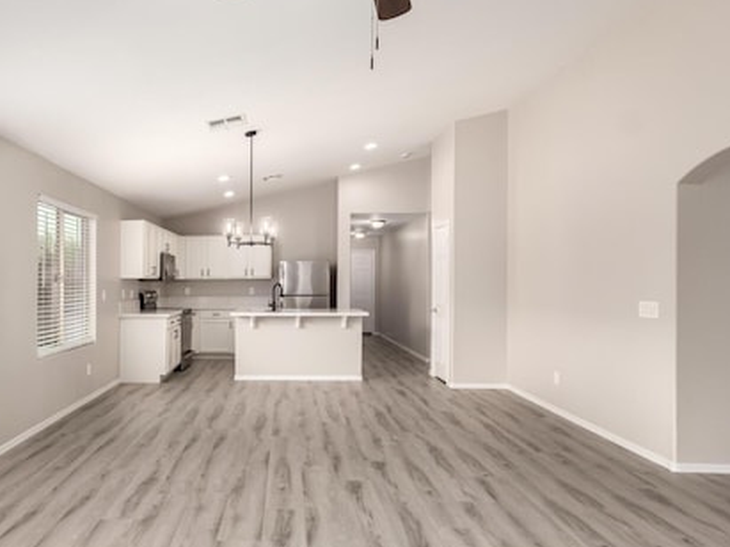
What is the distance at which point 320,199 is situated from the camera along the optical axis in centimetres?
868

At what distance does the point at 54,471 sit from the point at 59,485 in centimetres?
30

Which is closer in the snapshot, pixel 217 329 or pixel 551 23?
pixel 551 23

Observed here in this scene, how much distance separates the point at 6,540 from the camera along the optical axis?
2.28 metres

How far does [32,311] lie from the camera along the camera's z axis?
3.97 m

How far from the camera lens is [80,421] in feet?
14.3

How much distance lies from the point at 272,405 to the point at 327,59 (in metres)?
3.47

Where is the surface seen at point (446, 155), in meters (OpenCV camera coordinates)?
(1.06, -1.55, 6.36)

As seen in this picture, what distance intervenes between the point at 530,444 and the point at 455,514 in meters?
1.51

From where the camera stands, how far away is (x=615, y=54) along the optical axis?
13.7ft

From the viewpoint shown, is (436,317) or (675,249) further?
(436,317)

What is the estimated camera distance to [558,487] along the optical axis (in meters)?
3.13

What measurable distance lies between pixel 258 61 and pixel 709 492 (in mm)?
4068

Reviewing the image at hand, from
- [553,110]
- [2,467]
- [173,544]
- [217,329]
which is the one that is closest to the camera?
[173,544]

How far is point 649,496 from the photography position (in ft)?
9.94

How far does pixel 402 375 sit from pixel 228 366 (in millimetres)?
2831

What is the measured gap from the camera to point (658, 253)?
3658mm

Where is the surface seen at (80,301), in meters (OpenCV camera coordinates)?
(-3.22, 0.32, 5.19)

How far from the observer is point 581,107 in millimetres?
4608

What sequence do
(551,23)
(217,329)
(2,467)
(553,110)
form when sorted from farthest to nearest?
(217,329) → (553,110) → (551,23) → (2,467)

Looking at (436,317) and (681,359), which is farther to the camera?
(436,317)

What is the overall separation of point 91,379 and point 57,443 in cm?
163

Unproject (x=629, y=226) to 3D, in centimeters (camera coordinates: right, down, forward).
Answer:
(212, -37, 397)
